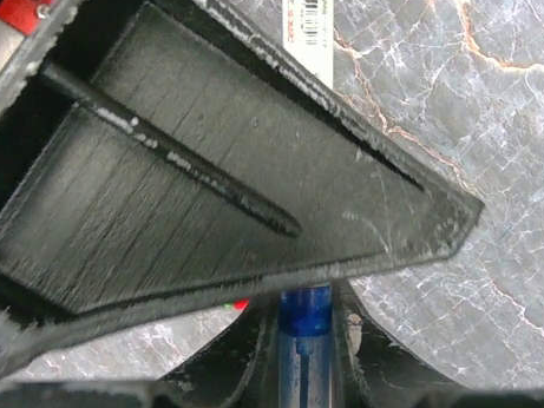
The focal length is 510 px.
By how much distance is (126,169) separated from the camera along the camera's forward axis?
9.0 centimetres

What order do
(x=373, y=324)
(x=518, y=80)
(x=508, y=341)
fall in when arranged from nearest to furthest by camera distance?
(x=373, y=324)
(x=518, y=80)
(x=508, y=341)

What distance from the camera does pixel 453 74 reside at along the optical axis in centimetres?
28.0

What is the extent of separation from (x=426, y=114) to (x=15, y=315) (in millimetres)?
257

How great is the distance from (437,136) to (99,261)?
9.61 inches

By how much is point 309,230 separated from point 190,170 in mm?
24

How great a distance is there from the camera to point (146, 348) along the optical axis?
1.489 ft

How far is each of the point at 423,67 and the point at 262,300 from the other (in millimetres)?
214

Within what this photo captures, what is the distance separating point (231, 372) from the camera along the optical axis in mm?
80

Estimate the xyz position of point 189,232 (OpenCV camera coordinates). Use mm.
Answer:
(-14, 5, 92)

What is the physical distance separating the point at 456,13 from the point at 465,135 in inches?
2.60

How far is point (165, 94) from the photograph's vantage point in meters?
0.091

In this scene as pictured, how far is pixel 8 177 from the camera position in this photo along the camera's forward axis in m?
0.085

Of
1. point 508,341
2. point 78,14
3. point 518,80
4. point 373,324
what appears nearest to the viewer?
point 78,14

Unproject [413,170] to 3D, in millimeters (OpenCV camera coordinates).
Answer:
(27, -6, 94)

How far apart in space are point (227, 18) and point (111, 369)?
46.4 centimetres

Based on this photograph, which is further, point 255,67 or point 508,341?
point 508,341

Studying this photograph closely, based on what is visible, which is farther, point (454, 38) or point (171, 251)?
point (454, 38)

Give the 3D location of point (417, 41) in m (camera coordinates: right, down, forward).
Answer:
(0.081, -0.091, 0.283)

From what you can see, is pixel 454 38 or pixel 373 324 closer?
pixel 373 324

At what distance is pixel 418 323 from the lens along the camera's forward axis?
13.20 inches

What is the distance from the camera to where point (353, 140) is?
3.68 inches

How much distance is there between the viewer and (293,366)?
0.377ft
